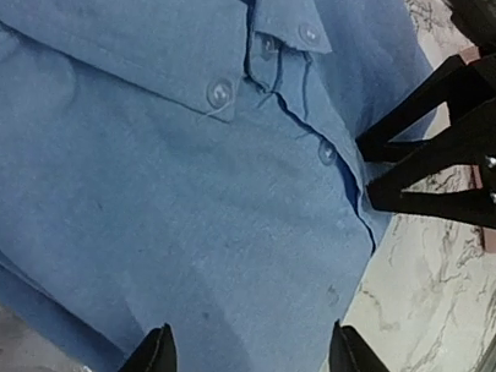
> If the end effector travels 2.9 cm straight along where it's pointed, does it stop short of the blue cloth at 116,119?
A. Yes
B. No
A.
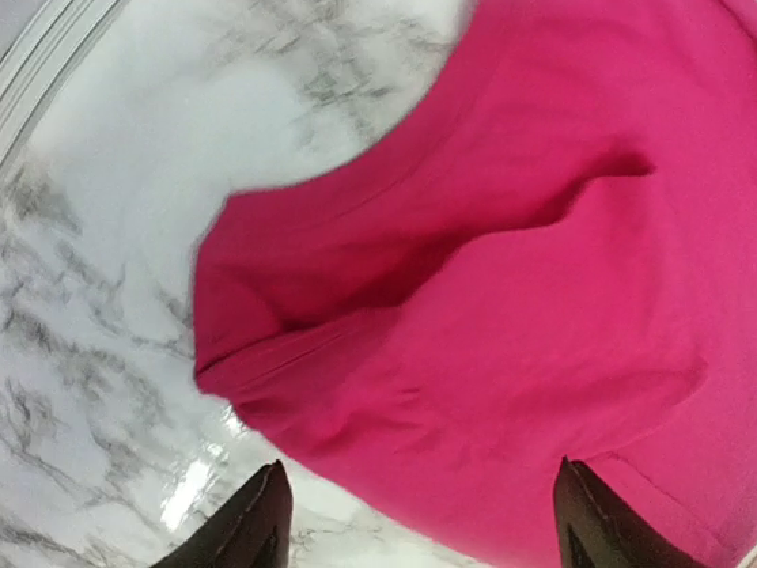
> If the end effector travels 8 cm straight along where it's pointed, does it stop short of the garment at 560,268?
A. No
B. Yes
B.
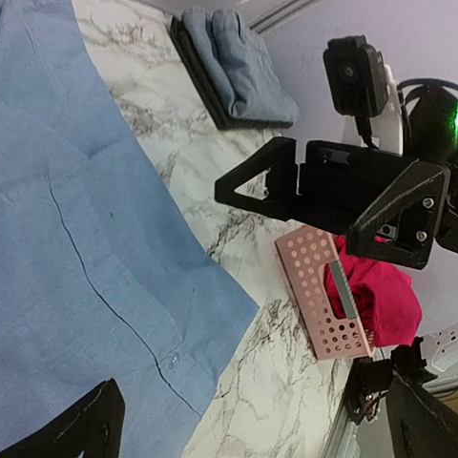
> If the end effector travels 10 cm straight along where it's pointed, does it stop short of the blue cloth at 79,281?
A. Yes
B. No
B.
